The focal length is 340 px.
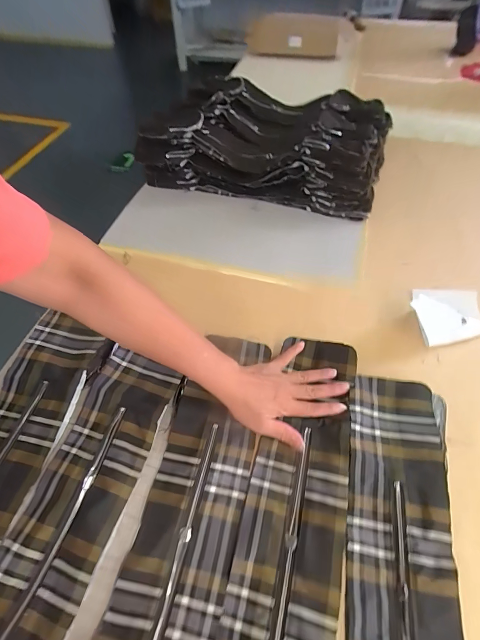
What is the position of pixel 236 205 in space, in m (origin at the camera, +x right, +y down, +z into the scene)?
(-0.008, -0.265, 0.776)

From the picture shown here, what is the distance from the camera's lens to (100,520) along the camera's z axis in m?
0.400

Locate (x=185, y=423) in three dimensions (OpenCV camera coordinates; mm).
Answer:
(-77, 145, 472)

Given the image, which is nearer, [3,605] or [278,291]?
[3,605]

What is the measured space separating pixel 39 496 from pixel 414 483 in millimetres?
462

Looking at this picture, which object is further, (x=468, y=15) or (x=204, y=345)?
(x=468, y=15)

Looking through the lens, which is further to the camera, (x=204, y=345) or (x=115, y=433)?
(x=115, y=433)

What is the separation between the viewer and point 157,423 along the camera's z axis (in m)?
0.459

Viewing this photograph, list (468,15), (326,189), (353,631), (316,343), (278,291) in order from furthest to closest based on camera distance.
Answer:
(468,15)
(326,189)
(278,291)
(316,343)
(353,631)

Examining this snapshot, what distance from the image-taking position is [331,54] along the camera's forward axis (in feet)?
3.851

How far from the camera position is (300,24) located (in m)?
1.223

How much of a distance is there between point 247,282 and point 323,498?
386mm

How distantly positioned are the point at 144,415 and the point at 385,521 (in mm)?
331

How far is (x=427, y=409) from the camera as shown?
1.526 ft

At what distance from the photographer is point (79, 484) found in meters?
0.421

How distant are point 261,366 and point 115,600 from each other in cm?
30.7

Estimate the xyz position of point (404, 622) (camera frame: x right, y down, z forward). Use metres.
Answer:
(0.170, 0.313, 0.348)

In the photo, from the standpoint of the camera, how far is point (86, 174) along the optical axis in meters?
1.928

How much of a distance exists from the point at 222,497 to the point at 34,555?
218mm

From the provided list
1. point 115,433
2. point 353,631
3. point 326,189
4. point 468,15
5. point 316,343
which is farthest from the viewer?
point 468,15

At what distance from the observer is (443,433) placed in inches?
17.47

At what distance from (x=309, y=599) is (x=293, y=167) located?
2.357ft

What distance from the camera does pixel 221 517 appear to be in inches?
15.86
